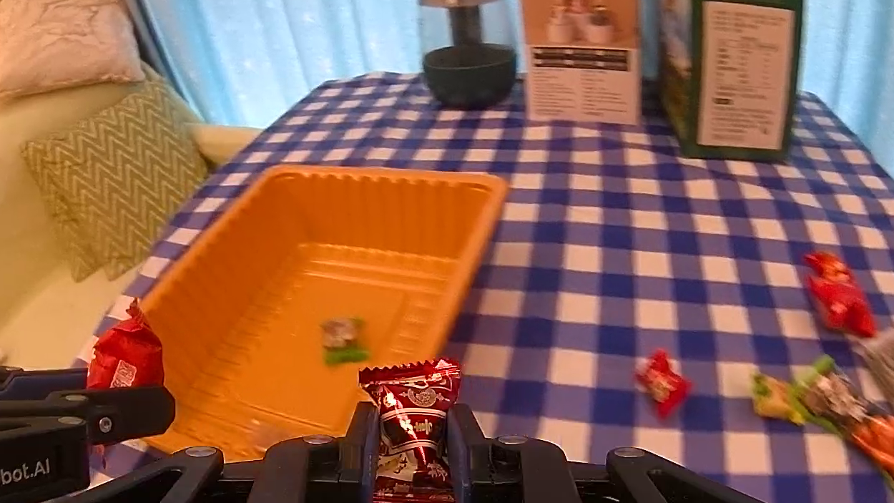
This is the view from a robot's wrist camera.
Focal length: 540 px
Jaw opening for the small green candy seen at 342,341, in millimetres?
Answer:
To grasp the small green candy seen at 342,341, the gripper must open about 30mm.
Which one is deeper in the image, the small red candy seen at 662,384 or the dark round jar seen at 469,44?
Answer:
Between the dark round jar seen at 469,44 and the small red candy seen at 662,384, the one lying at greater depth is the dark round jar.
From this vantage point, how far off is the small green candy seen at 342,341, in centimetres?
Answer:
The camera sees the small green candy seen at 342,341 at a depth of 35.6cm.
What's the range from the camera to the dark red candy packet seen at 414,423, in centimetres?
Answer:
In camera coordinates, the dark red candy packet seen at 414,423 has a depth of 13.7cm.
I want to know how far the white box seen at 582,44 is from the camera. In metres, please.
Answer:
The range from the camera to the white box seen at 582,44 is 0.527m.
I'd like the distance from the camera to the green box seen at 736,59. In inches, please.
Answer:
The depth of the green box seen at 736,59 is 16.1in.
